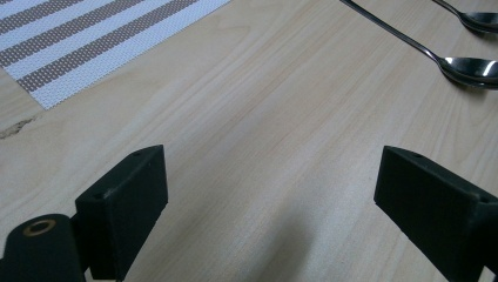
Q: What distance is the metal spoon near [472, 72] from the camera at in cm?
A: 19.2 centimetres.
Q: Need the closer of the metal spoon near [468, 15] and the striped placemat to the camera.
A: The striped placemat.
